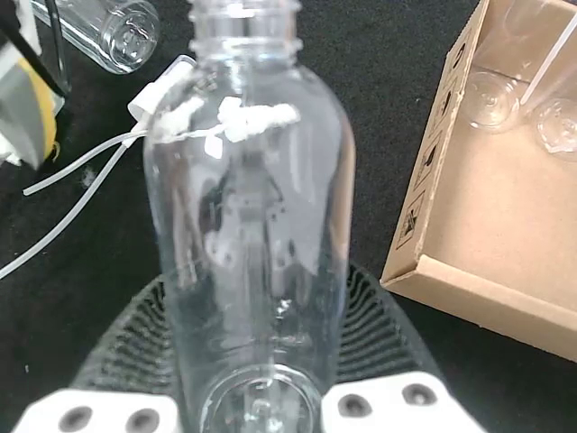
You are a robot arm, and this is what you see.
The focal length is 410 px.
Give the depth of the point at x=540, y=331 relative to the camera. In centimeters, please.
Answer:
17.4cm
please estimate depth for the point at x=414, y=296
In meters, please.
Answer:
0.187m
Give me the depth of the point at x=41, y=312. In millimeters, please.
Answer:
190mm
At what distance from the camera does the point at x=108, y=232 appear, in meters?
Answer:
0.202m
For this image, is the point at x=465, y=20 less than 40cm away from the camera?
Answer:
Yes
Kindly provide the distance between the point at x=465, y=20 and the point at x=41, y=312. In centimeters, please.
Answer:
27.7cm
